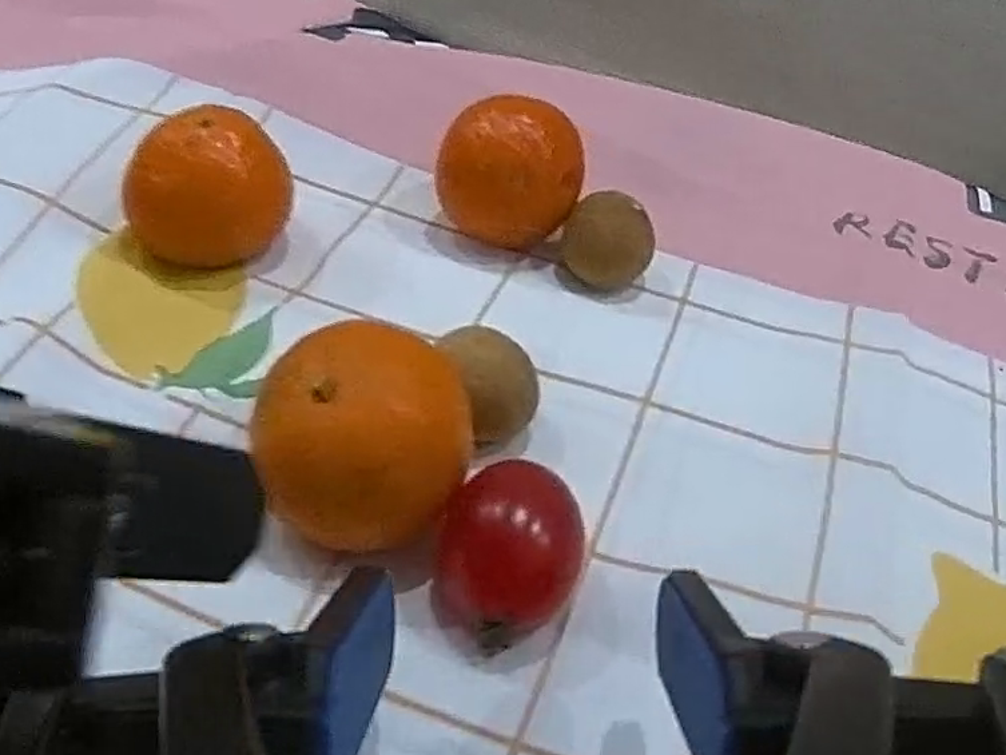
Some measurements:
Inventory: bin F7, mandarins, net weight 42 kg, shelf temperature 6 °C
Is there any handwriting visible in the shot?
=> Yes, on the right side
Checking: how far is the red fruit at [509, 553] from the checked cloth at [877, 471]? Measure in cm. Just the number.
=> 10.7
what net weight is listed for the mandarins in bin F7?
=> 42 kg
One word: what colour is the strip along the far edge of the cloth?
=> Pink
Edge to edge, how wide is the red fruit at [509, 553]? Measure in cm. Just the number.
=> 2.9
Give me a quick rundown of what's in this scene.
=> Several round fruits, orange, brown and shiny red, sit on a white cloth with a grid of lines and printed yellow fruit shapes. Dark gripper parts with blue-grey fingertips come in from the bottom and left. A pink strip with handwriting runs behind the cloth.
